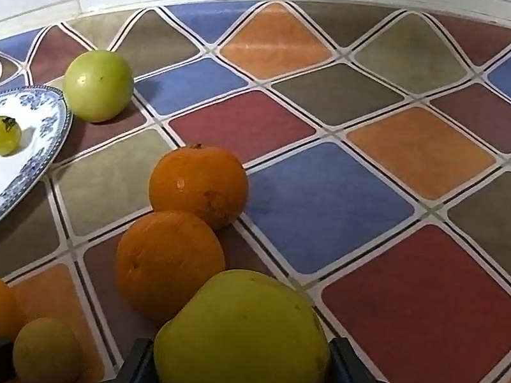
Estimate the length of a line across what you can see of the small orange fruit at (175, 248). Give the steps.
Physical size ~ 3.9 cm
Opposite edges: (124, 297), (204, 222)
Apparent size = sqrt((204 - 124)**2 + (297 - 222)**2) = 110 px
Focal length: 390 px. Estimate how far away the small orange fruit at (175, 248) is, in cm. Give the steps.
Depth = focal length * physical size / apparent size = 390 * 3.9 / 110 = 13.8 cm
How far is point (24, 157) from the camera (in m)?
0.228
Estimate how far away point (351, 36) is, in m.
0.267
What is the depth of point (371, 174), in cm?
19.1
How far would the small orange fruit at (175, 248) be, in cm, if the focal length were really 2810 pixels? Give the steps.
Depth = focal length * physical size / apparent size = 2810 * 3.9 / 110 = 99.6 cm
